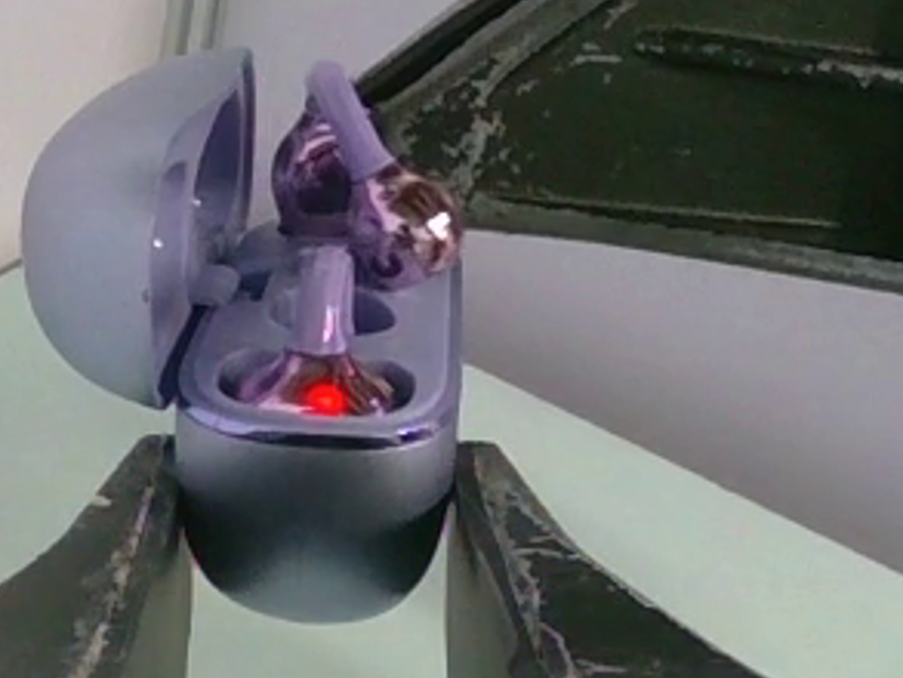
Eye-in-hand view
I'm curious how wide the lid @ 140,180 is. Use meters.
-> 0.022 m
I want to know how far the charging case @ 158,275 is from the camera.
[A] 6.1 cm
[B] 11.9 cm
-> [B] 11.9 cm
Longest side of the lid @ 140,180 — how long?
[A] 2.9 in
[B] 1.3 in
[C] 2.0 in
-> [B] 1.3 in
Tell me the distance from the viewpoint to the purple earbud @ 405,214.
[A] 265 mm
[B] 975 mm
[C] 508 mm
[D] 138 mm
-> [D] 138 mm
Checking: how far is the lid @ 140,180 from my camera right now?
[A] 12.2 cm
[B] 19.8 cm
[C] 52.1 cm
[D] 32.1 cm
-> [A] 12.2 cm
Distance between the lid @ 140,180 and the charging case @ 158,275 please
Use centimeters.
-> 0.9 cm
